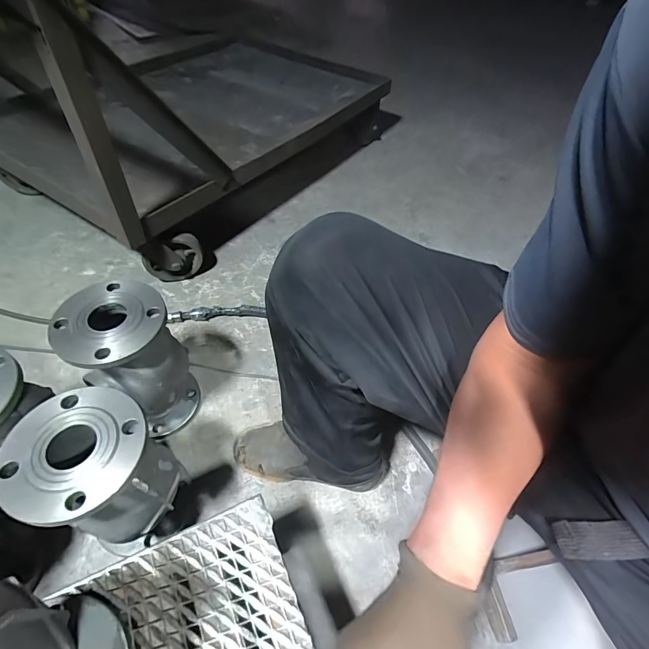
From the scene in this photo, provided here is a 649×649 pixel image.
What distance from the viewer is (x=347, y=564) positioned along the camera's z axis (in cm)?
60.8

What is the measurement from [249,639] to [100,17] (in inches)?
95.02

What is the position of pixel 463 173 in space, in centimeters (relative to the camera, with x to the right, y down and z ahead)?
(58.8, -63.9, 157.9)

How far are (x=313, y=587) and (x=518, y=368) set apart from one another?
49.5cm

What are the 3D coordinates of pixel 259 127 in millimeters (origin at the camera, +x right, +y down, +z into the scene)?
(-206, -624, 1182)

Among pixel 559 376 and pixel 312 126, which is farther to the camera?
pixel 312 126

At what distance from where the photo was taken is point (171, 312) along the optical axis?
890 millimetres

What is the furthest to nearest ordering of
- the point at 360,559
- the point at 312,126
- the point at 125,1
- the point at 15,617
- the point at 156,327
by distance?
the point at 125,1, the point at 312,126, the point at 360,559, the point at 156,327, the point at 15,617

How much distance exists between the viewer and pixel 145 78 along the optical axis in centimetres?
134.0

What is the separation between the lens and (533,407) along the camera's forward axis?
1.036ft

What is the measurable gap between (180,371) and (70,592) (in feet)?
1.093

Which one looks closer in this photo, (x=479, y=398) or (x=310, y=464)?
(x=479, y=398)

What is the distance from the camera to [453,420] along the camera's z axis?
0.334 m

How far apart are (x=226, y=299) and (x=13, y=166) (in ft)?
1.851

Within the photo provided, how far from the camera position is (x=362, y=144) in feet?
5.114

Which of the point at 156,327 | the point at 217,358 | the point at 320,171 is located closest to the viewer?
the point at 156,327

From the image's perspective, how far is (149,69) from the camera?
1344 mm

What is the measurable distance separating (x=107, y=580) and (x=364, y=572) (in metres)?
0.377

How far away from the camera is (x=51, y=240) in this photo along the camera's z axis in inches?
39.45

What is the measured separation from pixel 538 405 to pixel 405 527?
1.442 ft

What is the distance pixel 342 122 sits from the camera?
1.265 meters

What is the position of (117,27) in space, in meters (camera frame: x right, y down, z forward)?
(-1.020, -1.461, 1.837)

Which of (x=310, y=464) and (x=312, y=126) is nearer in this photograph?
(x=310, y=464)
